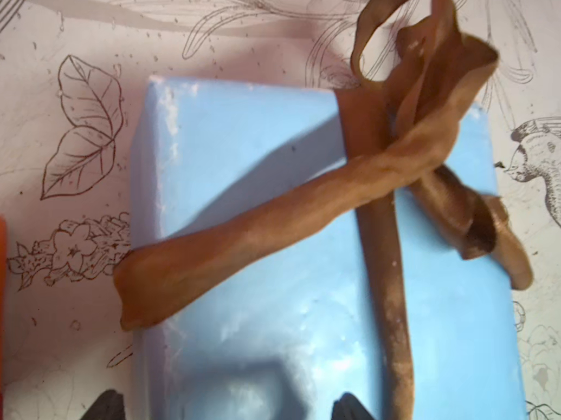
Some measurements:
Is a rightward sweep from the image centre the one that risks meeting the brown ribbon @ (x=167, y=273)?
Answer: no
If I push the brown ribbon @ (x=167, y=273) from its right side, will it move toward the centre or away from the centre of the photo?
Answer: away from the centre
